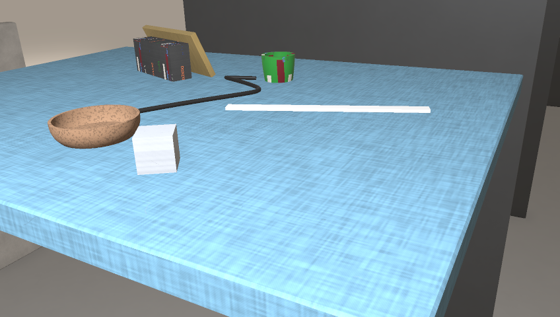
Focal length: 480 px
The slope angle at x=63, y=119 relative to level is 84°.
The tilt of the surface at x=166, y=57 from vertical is 0°.
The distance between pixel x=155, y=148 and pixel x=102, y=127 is 4 inches.
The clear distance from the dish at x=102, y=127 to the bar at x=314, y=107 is 4 inches.
